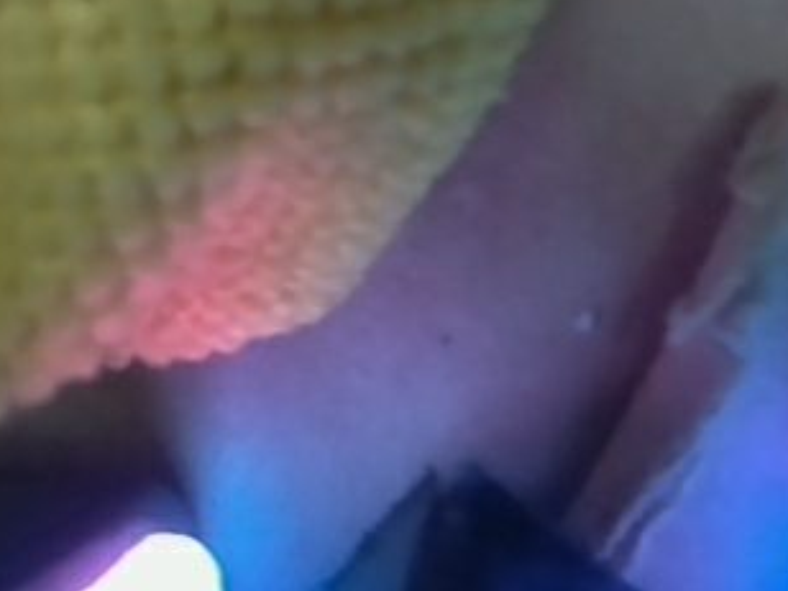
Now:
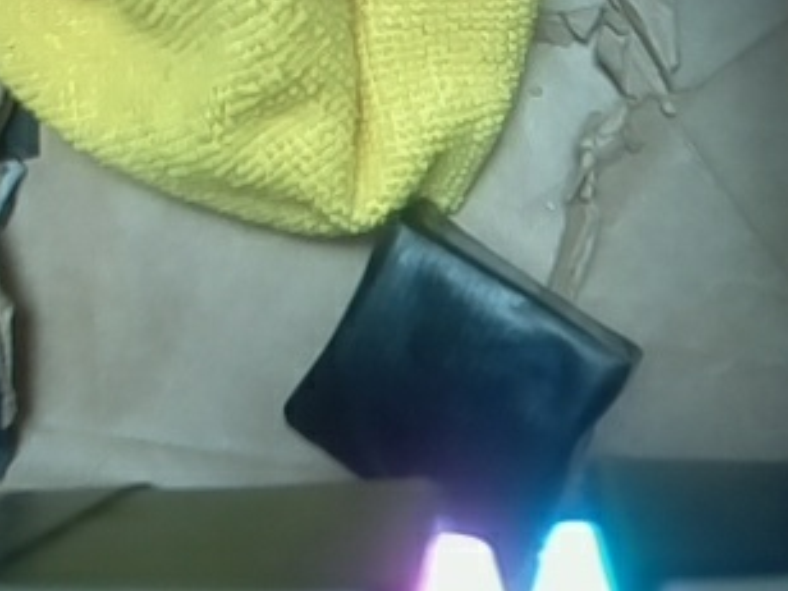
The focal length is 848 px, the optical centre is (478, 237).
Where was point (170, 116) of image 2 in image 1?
out of view
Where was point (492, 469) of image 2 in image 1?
out of view
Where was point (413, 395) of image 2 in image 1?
out of view
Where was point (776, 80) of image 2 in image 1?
out of view
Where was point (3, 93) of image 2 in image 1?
out of view
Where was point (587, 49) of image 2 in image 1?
out of view
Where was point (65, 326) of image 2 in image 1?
out of view
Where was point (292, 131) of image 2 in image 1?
out of view
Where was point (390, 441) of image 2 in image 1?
out of view
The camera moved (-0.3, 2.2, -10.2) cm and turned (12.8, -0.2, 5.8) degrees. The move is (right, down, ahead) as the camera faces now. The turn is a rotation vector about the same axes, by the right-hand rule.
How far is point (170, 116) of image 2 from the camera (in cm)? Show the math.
Same point in image 1: out of view, so can't triangulate
Depth by eye ≈ 12.7 cm
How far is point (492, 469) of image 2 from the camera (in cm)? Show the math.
Same point in image 1: out of view, so can't triangulate
Depth by eye ≈ 13.1 cm
